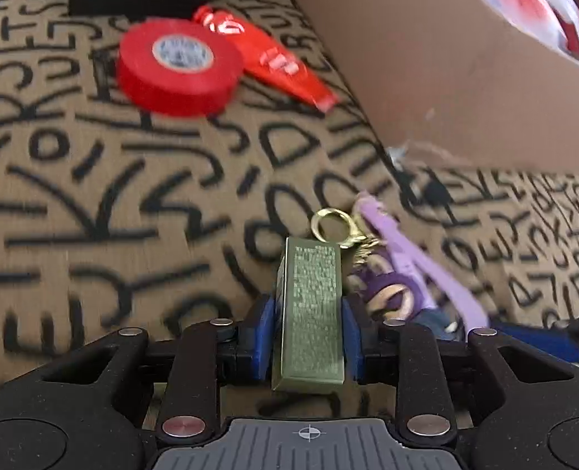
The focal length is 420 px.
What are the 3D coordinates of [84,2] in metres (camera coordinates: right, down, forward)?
(-0.139, -0.151, 0.221)

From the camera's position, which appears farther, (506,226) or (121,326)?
(506,226)

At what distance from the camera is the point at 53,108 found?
18.2 centimetres

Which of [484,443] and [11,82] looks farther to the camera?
[11,82]

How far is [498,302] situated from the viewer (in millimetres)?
222

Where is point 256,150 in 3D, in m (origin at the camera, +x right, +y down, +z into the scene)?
(-0.018, -0.045, 0.220)

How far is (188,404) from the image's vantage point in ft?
0.225

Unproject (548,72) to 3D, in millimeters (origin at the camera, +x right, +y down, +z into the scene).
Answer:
(157, -97, 203)

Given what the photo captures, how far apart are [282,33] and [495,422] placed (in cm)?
30.7

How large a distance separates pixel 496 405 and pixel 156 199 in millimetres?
158

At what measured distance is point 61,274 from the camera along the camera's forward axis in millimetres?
144

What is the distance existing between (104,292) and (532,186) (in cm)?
33.7

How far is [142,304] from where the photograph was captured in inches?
5.99

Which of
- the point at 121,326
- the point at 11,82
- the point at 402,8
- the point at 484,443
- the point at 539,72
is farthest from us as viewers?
the point at 402,8

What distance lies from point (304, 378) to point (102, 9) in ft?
0.852

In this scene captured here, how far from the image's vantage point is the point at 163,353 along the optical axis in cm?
9.4

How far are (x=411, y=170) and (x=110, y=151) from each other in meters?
0.183

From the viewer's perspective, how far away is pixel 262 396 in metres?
0.151

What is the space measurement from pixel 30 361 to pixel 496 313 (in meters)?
0.230

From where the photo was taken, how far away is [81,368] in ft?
0.266

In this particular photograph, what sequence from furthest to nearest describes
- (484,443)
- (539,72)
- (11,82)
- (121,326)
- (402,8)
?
(402,8) > (539,72) > (11,82) > (121,326) > (484,443)

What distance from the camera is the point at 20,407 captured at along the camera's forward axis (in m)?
0.060
